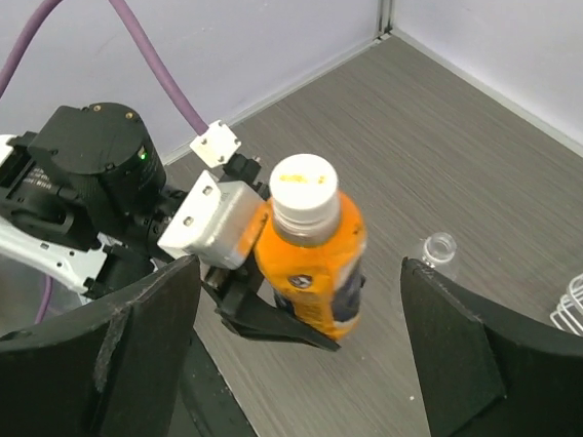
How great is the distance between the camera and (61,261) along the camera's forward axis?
1.567 ft

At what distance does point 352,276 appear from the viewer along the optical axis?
23.0 cm

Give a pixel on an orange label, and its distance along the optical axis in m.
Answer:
(309, 268), 0.197 m

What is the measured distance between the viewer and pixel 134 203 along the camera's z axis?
0.873 ft

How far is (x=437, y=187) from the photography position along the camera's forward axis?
0.69 m

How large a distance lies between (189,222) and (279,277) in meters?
0.06

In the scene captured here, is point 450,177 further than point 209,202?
Yes

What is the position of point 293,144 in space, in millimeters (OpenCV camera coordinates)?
(4, -143, 776)

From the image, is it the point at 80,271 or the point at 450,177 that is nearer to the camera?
the point at 80,271

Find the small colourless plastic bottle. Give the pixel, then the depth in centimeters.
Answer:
[439,248], 42.1 centimeters

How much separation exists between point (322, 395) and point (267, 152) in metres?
0.44

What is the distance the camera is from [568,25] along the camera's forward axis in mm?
623

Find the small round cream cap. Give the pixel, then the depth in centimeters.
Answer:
[304, 186], 17.0 centimeters

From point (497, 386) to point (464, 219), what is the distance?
2.053 ft

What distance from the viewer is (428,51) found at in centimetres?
87.4

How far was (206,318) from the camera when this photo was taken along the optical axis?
0.62m

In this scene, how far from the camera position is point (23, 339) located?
7.1cm

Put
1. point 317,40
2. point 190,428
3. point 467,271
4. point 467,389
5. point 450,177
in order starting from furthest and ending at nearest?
point 317,40 > point 450,177 > point 467,271 > point 190,428 > point 467,389

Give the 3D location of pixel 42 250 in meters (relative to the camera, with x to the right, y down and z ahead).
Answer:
(-0.285, 0.037, 0.466)

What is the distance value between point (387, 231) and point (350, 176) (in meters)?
0.13
